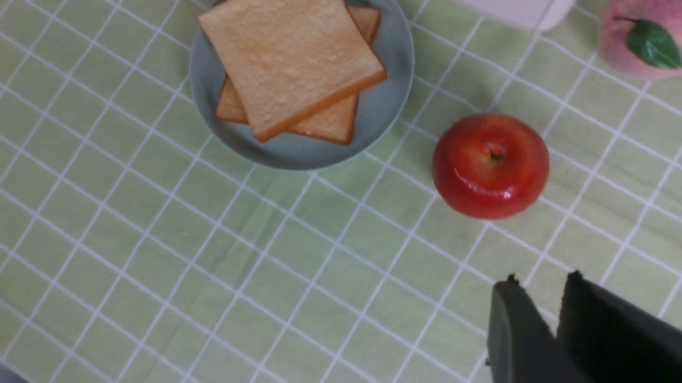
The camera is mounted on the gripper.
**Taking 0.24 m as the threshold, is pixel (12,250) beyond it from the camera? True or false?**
True

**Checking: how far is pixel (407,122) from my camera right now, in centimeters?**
40.6 cm from the camera.

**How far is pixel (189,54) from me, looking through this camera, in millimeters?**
The depth is 436 mm.

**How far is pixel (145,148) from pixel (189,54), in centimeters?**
Just about 9.3 cm.

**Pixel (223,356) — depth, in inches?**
Depth: 15.7 in.

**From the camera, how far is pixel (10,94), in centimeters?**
45.0 cm.

